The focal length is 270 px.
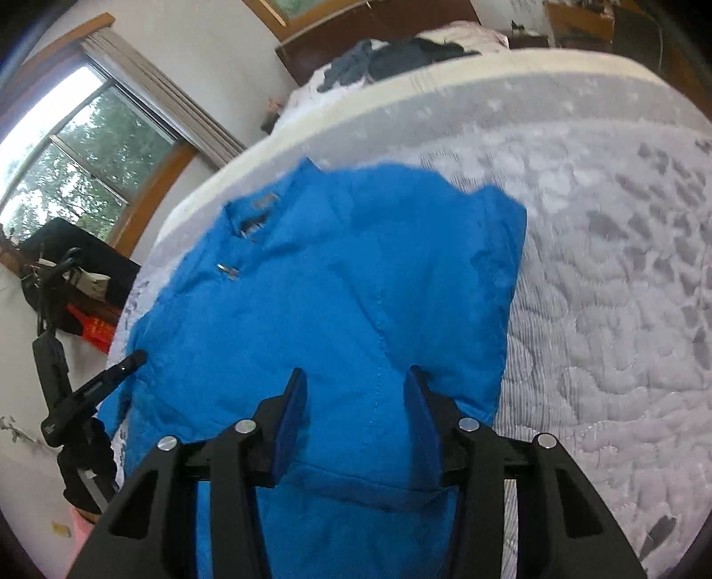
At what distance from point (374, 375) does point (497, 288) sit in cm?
7.5

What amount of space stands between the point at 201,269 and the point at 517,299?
33.6cm

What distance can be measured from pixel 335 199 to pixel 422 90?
25.9cm

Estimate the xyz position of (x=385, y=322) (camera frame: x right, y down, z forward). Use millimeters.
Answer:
(16, 11, 150)

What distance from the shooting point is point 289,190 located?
269mm

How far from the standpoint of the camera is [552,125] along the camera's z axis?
0.164 meters

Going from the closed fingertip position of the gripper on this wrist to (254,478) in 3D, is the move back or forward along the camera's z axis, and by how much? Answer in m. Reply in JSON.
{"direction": "back", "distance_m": 0.067}

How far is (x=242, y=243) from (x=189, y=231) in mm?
320

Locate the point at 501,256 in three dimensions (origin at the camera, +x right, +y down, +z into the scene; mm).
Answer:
(69, -22, 117)

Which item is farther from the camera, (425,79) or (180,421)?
(425,79)

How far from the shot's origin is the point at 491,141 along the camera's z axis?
192mm

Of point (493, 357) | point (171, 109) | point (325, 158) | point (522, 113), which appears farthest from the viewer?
point (171, 109)

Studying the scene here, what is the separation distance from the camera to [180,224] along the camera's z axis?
58.1cm

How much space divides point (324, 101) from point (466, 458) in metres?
1.914

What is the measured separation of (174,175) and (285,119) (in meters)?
0.902

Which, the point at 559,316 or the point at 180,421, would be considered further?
the point at 180,421

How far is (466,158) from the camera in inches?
7.79

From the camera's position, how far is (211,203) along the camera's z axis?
1.619 ft

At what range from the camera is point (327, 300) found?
17.9 cm

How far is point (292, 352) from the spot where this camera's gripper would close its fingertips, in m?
0.060

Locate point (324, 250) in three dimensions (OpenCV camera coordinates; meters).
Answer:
(-0.024, -0.039, 0.204)

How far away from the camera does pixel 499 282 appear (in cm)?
11.4

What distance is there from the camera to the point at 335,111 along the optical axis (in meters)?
0.399

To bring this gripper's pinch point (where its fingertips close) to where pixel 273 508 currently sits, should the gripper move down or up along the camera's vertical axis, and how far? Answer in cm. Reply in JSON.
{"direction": "down", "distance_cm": 8.9}

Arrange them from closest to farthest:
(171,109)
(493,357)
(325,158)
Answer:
(493,357), (325,158), (171,109)

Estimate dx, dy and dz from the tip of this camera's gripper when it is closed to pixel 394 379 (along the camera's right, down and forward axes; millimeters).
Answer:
(18, 2, 4)

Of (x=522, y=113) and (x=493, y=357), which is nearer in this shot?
(x=493, y=357)
